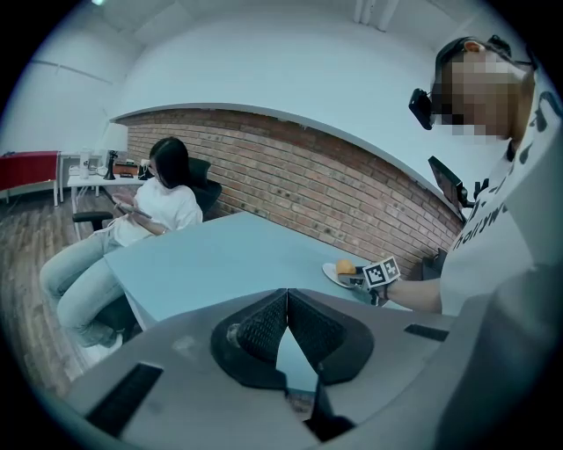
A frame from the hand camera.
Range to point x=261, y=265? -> The depth is 0.407 metres.
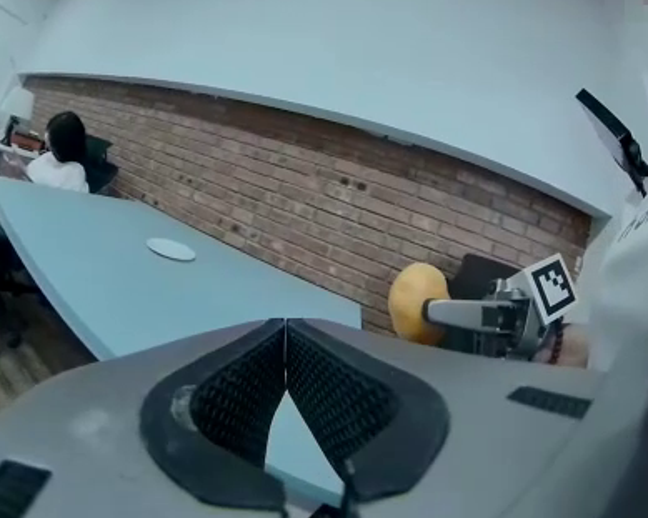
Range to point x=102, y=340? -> The depth is 0.269 metres.
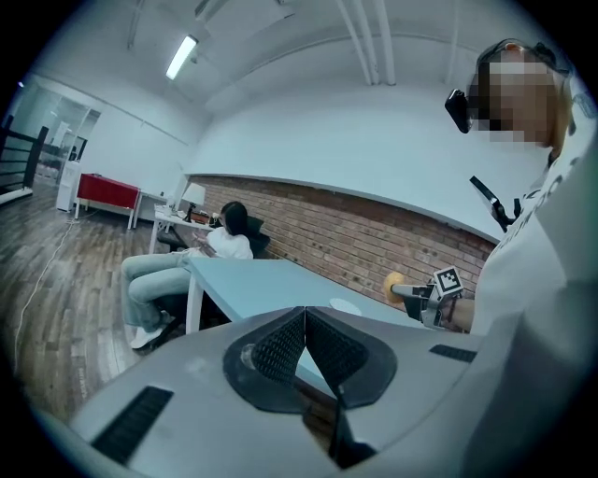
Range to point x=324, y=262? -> The depth is 1.090 metres.
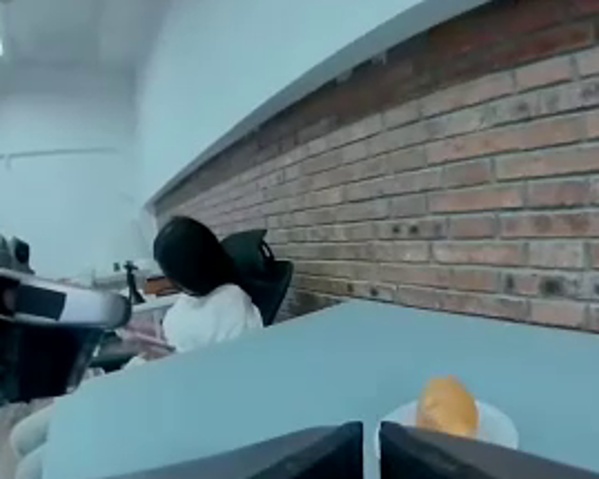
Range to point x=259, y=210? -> The depth is 1.559 metres.
